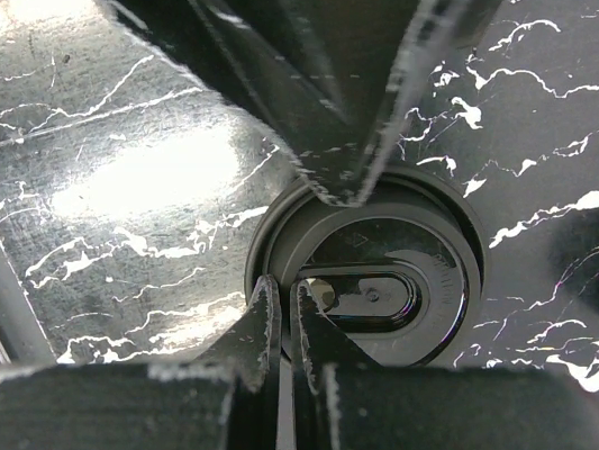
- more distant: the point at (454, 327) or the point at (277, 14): the point at (454, 327)
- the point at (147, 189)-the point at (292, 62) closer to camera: the point at (292, 62)
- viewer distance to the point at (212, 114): 247 mm
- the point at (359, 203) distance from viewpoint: 114 mm
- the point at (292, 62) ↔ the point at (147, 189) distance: 194 mm
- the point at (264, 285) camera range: 134 mm
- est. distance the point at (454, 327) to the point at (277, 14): 119 mm
